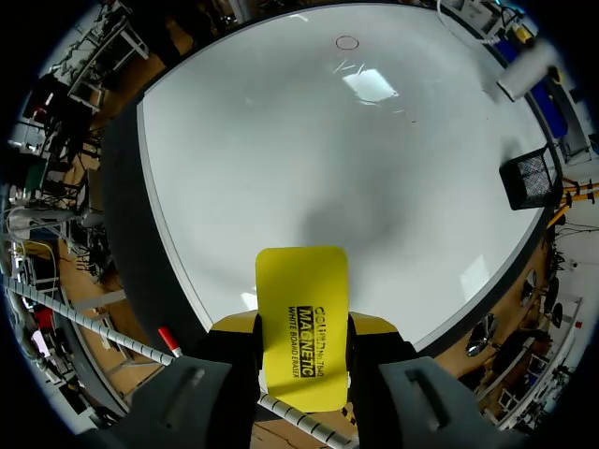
camera-to-point at [213, 166] distance (m) = 0.204
the point at [418, 267] camera range (m) = 0.188
depth reading for the point at [226, 116] (m) = 0.204
